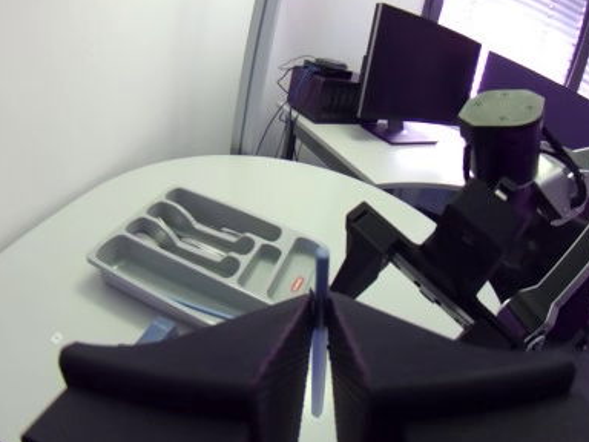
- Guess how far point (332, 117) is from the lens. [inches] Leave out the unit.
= 56.1
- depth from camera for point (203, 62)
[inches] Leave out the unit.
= 40.7
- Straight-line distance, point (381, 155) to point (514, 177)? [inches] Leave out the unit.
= 42.8
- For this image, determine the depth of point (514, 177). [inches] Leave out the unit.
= 7.6
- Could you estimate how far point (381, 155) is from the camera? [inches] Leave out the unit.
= 49.0
